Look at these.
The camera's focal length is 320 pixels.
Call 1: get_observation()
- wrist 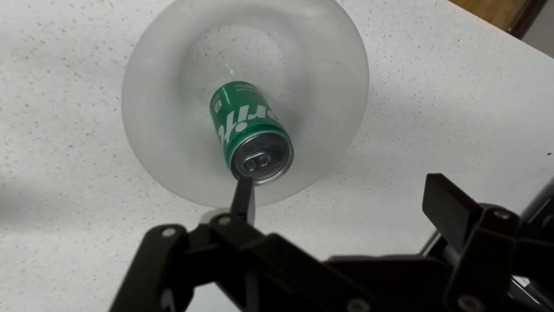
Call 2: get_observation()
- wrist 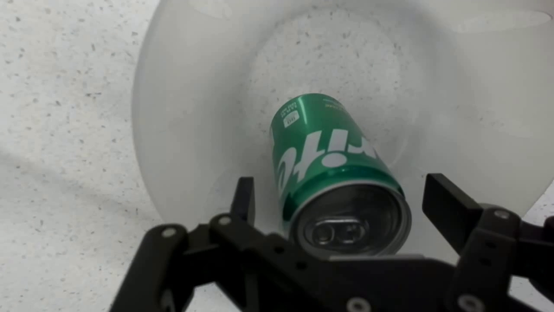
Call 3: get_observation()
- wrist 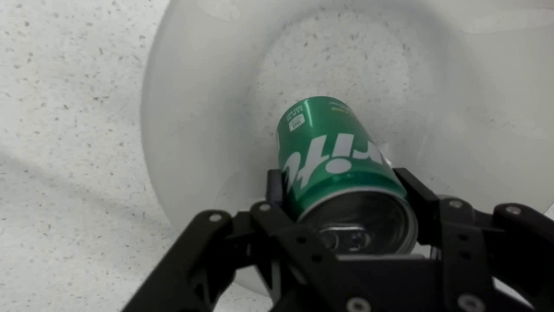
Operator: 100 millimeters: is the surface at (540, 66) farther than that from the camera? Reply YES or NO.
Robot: YES.
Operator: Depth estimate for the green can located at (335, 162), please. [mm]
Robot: 134 millimeters.
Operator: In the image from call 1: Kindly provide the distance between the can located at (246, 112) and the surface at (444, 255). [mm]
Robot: 569 millimeters.
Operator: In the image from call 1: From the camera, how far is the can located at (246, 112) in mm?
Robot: 263 millimeters.
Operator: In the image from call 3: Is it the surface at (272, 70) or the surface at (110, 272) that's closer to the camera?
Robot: The surface at (272, 70).
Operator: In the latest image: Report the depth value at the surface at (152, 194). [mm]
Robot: 236 millimeters.
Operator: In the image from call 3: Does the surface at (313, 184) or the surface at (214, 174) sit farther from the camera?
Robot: The surface at (214, 174).
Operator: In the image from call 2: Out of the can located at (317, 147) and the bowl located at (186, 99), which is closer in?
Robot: The can.
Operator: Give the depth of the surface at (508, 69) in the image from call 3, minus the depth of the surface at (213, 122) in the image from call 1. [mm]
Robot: -91 millimeters.
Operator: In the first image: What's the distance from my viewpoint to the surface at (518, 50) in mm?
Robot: 418 millimeters.
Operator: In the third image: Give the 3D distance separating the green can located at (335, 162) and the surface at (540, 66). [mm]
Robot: 185 millimeters.
